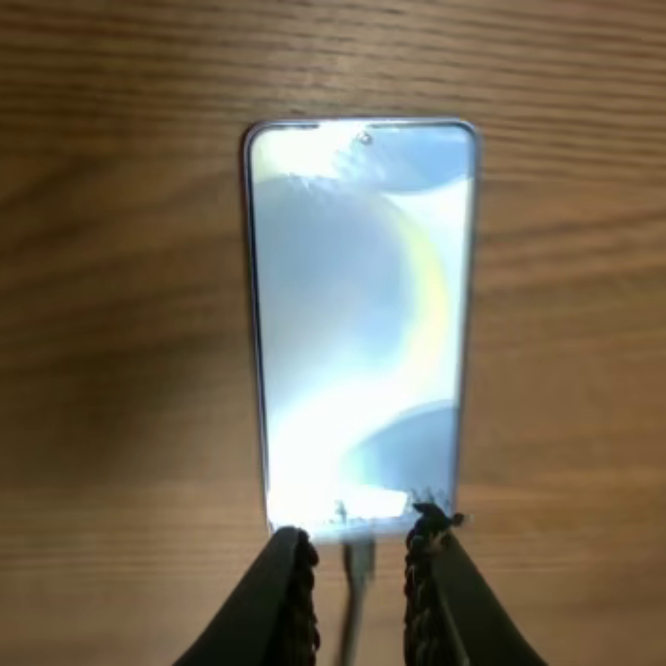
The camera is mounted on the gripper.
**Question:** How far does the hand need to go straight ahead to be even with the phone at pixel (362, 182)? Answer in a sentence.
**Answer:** Ignoring sideways offset, the phone at pixel (362, 182) is ahead of the fingertips along the gripper's axis by 12.7 cm.

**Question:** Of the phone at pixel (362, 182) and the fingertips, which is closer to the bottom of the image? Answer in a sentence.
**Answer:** The fingertips are nearer the bottom of the image than the phone at pixel (362, 182).

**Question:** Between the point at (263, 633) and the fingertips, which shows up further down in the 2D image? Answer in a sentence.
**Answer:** The point at (263, 633) is further down in the 2D image.

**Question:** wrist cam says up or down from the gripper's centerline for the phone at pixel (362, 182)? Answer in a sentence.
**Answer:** For the jaws to point directly at the phone at pixel (362, 182), the camera frame direction is up.

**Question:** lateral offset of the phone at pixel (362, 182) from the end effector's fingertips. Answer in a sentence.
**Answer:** Laterally, the phone at pixel (362, 182) lies away from the gripper tips by 0.8 cm right.

